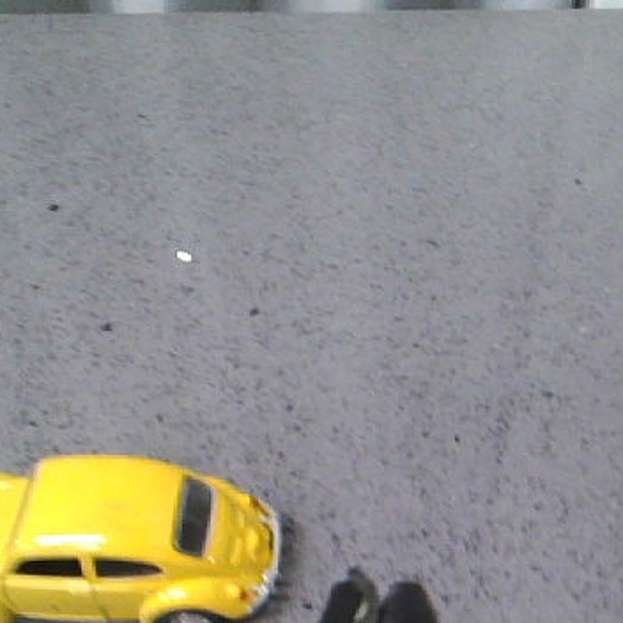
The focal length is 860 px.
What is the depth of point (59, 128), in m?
0.45
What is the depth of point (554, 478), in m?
0.30
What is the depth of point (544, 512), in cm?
29.4
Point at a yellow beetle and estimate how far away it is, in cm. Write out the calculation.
Pixel: (105, 538)
Edge pixels: (92, 622), (94, 456)
Span in the image = √((94 - 92)² + (622 - 456)²) = 166 px
Actual span ≈ 4.9 cm
Distance = focal length × actual span / span in the image = 860 × 4.9 / 166 = 25.4 cm
